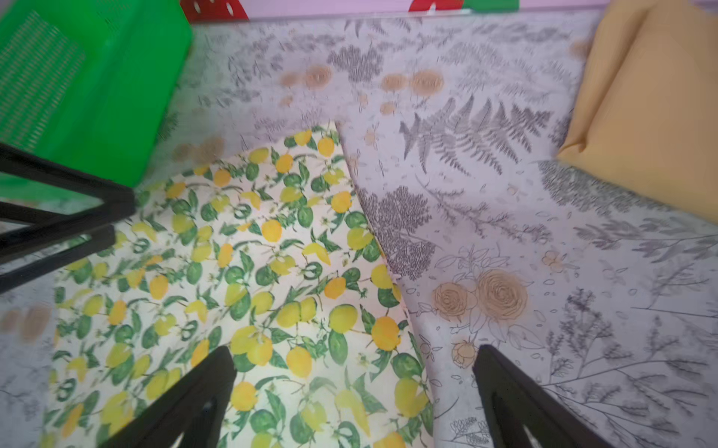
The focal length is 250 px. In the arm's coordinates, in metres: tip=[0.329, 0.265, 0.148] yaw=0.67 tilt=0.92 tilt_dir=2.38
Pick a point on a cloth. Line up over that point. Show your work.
Cloth: at (641, 139)
Spot straight below the gripper: (383, 355)
Gap right in the image ≈ 0.226 m
Gap up in the image ≈ 0.156 m
Image right, in the arm's axes = (cos(yaw), sin(yaw)) = (cos(0.67), sin(0.67)) = (0.784, 0.621)
Image up, in the arm's axes = (-sin(yaw), cos(yaw)) = (-0.621, 0.784)
Move = gap right × image right + gap up × image up = 0.226 × (0.784, 0.621) + 0.156 × (-0.621, 0.784) = (0.080, 0.263) m
New position = tip + move = (0.329, 0.265) + (0.080, 0.263) = (0.409, 0.528) m
Length of the move = √(0.080² + 0.263²) = 0.275 m
Already lined up (within 0.02 m)? 0.275 ≥ 0.02, so no
